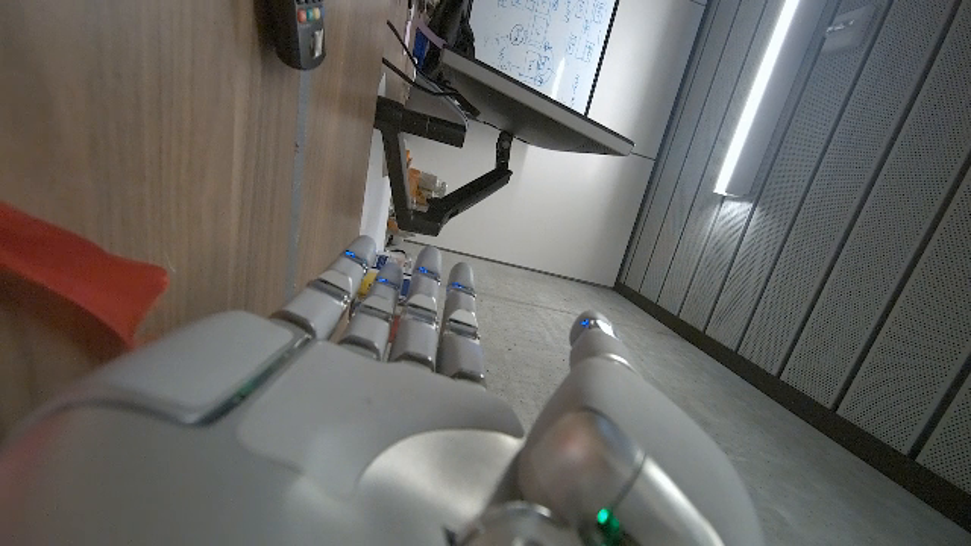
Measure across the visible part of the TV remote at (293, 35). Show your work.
Real span ~ 3.0 cm
Opposite edges: (270, 35), (323, 35)
Span in pixels = 323 - 270 = 53 px
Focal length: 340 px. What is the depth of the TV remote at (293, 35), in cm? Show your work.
Distance = focal length * real span / span in pixels = 340 * 3.0 / 53 = 19.2 cm
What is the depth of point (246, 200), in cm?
21.0
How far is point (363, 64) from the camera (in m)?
0.40
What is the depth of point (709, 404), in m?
1.15
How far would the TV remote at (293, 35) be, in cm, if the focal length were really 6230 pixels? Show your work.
Distance = focal length * real span / span in pixels = 6230 * 3.0 / 53 = 352.6 cm
